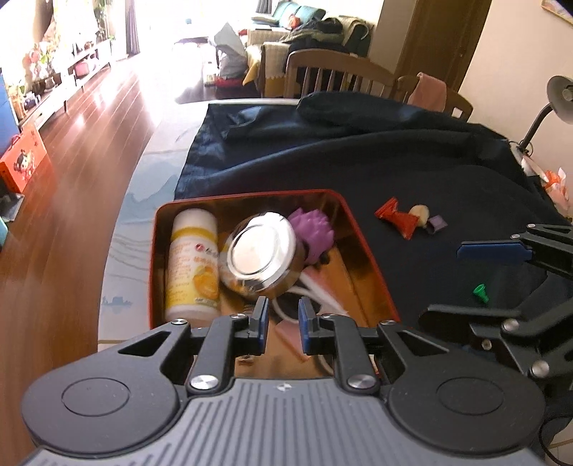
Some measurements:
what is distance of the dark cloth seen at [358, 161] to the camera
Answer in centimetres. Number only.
38.2
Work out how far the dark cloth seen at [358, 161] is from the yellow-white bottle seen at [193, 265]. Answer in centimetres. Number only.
28.9
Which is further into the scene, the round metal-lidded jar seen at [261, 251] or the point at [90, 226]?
point at [90, 226]
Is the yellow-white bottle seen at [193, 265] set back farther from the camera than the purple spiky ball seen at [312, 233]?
no
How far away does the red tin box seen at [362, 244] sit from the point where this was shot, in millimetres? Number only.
234
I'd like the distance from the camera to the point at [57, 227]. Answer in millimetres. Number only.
1114
